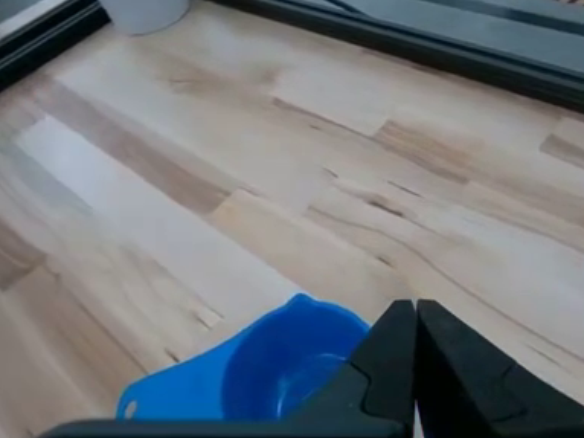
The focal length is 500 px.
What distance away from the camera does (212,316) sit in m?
0.323

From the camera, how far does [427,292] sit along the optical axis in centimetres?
28.4

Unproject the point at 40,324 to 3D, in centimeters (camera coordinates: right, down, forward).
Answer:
(-17.1, 7.3, 36.5)

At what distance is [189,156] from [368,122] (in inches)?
6.09

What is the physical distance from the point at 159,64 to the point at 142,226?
9.27 inches

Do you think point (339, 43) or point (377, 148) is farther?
point (339, 43)

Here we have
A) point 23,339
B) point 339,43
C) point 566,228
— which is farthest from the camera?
point 339,43

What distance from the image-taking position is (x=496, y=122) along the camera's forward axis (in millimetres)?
355

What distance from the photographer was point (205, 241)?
36.7cm

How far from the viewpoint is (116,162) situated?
0.464 m

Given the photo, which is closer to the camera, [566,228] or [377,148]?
[566,228]

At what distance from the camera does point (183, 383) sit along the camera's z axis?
0.819 ft

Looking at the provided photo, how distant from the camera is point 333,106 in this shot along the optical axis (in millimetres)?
425

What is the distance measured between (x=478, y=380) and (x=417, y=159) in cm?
30.6

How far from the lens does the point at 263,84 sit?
47.8 centimetres

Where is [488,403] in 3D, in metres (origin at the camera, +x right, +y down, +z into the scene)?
(0.025, 0.023, 0.058)

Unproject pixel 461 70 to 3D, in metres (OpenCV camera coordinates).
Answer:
(0.142, -0.124, 0.397)

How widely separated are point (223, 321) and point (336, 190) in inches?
4.80

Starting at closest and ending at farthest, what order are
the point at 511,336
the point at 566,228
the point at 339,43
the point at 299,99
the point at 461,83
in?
1. the point at 511,336
2. the point at 566,228
3. the point at 461,83
4. the point at 299,99
5. the point at 339,43

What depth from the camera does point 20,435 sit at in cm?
31.1

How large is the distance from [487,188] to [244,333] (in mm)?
187

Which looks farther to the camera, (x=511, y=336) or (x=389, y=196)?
(x=389, y=196)

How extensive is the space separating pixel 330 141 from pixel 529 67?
0.545 feet
